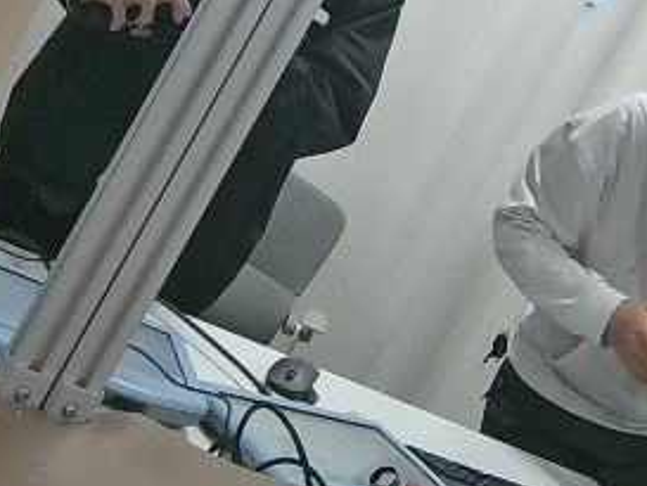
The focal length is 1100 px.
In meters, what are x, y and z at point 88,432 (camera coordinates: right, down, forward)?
(-0.167, 0.135, 0.809)

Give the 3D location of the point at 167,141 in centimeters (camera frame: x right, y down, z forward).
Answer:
(-10.3, -6.7, 73.1)

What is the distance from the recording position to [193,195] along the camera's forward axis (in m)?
0.73

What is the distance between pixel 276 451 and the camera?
1.13 meters

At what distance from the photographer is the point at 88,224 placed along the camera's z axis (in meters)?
0.74

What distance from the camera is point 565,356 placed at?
181.5 centimetres

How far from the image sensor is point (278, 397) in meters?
1.29

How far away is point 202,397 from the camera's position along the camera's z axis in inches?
45.14

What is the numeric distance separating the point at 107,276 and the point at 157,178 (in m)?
0.07

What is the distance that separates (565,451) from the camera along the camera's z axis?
1.84 m

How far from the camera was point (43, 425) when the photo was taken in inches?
30.96

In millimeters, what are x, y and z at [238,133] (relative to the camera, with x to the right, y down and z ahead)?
(-56, -72, 729)

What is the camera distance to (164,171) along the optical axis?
28.81 inches
